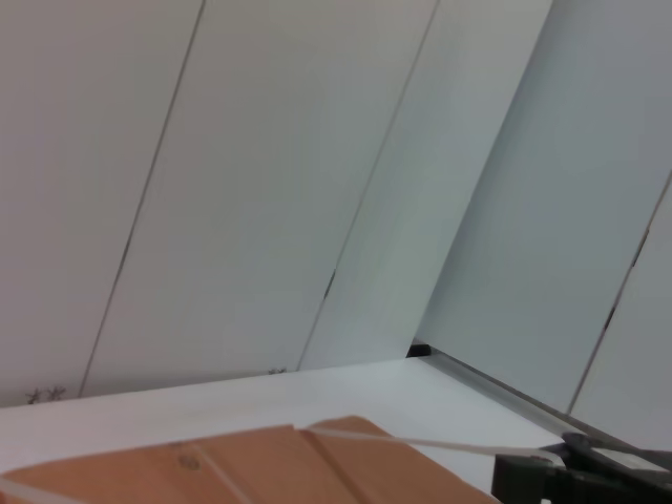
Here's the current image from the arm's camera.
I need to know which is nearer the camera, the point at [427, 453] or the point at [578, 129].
the point at [427, 453]
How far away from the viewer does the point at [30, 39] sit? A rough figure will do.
2 feet
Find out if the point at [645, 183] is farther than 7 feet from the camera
no
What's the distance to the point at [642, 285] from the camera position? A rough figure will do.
4 feet
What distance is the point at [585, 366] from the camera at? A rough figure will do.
4 feet
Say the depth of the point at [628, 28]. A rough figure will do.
4 feet
